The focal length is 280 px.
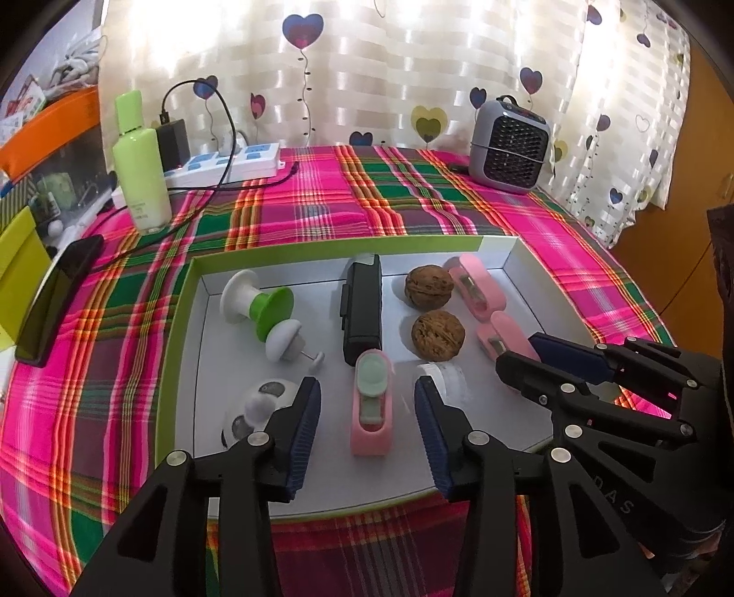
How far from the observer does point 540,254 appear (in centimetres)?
25.3

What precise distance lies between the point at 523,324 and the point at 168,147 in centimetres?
43.7

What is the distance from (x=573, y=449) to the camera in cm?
6.8

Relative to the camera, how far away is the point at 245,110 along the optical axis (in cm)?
34.9

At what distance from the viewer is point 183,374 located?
4.75 inches

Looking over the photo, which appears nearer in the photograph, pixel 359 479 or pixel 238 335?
pixel 359 479

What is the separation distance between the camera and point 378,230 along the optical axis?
0.241 m

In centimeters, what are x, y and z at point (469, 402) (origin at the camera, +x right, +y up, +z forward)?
(5.7, -5.0, 14.6)

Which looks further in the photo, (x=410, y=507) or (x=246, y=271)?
(x=246, y=271)

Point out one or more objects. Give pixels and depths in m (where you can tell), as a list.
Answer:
- phone [54,303]
- charger [174,145]: 0.252 m
- green bottle [140,169]
- round white gadget [258,409]: 0.111 m
- green-and-white spool [264,306]: 0.136 m
- grey heater [509,147]: 0.298 m

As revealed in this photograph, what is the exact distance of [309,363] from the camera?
0.152 m

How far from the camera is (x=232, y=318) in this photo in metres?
0.148

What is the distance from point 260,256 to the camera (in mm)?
163

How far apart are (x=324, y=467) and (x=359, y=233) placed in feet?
0.601

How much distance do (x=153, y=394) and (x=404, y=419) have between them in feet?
0.476

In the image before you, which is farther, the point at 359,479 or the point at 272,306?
the point at 272,306

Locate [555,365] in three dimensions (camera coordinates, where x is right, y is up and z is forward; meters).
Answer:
(0.108, -0.031, 0.134)

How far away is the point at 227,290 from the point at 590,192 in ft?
3.130
